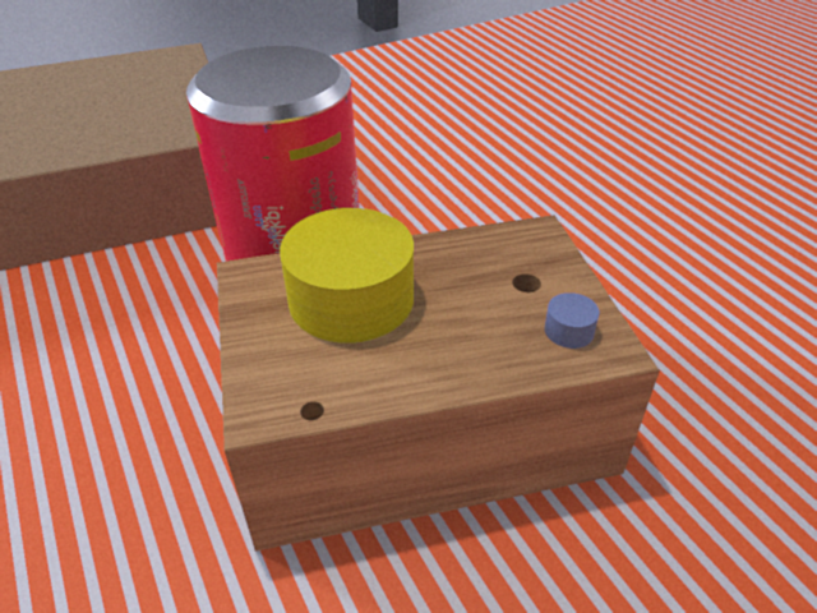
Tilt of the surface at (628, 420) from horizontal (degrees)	90°
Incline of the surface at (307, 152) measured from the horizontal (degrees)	90°
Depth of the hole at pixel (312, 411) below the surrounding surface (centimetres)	0.8cm
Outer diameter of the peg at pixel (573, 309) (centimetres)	1.8cm
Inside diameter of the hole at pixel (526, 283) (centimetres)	1.2cm
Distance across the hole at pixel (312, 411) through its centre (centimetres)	0.8cm
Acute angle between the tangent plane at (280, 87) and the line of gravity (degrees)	90°
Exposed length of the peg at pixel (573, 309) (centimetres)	1.1cm
